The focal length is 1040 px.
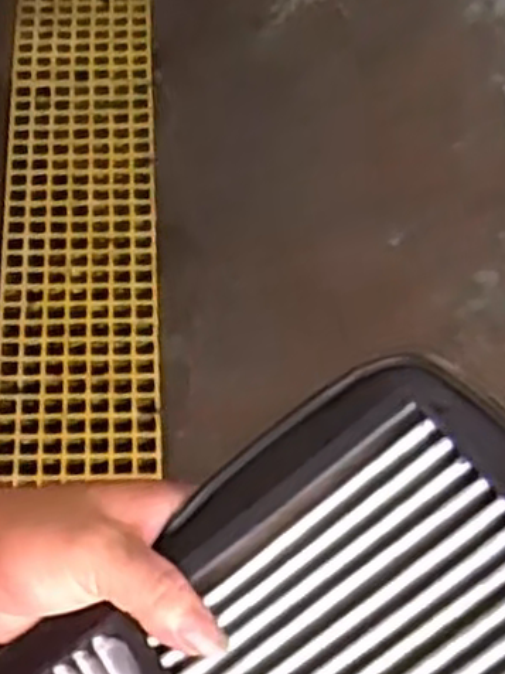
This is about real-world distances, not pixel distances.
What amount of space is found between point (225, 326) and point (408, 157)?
535mm

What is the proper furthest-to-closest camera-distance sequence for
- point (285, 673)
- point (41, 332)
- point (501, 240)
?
1. point (501, 240)
2. point (41, 332)
3. point (285, 673)

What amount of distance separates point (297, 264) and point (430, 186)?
0.322 meters

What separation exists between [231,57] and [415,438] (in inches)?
81.97

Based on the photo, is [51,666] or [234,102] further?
[234,102]

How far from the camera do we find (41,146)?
2.173 meters

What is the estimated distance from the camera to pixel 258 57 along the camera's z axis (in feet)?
7.768

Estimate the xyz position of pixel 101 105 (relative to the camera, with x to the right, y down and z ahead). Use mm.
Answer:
(-328, -487, 2307)

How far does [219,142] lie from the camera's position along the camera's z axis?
2.232 m

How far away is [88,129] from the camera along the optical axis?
88.61 inches

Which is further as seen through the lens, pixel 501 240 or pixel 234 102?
pixel 234 102

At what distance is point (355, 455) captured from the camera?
15.67 inches

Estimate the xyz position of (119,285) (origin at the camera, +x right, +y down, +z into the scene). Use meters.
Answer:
(-0.244, -0.092, 1.922)

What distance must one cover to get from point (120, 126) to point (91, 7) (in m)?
0.391

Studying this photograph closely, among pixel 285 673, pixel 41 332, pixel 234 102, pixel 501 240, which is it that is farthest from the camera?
pixel 234 102

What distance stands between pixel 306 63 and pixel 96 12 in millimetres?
514

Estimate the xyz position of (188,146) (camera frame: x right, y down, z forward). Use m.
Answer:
(-0.136, -0.383, 2.222)

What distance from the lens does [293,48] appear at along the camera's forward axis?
2390mm

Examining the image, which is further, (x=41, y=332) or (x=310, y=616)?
(x=41, y=332)

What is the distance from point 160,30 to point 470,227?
838 millimetres

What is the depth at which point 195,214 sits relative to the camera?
212.5cm

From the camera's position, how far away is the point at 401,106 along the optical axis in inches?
89.58

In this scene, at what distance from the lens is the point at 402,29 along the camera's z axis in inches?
95.40
